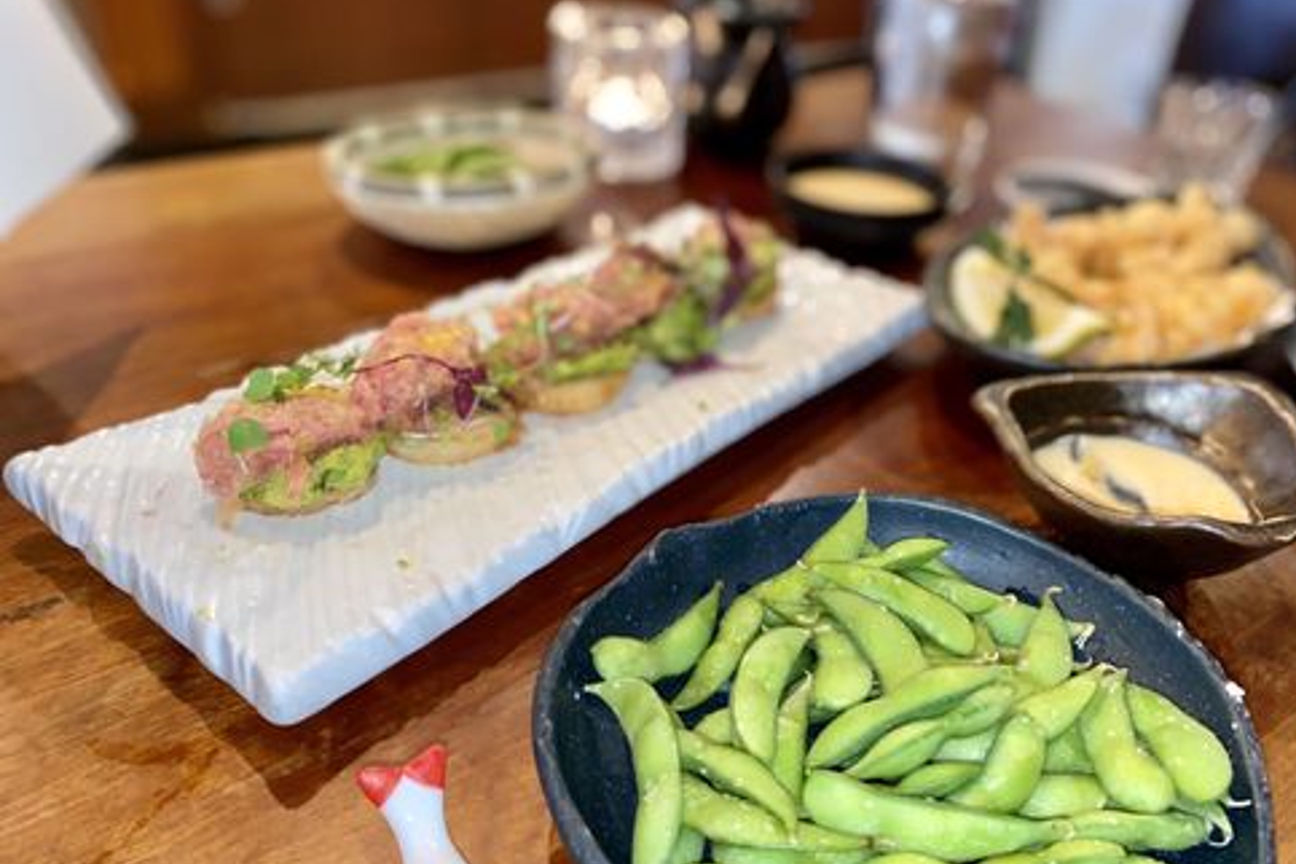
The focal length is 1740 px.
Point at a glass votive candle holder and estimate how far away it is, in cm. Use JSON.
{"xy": [623, 84], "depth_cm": 88.8}
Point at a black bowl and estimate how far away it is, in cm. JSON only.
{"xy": [1029, 363], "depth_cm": 68.0}
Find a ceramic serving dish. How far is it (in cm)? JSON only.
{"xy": [1179, 425], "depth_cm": 64.6}
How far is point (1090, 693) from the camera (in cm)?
51.6
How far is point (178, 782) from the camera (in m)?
0.522
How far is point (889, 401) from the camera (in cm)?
70.8
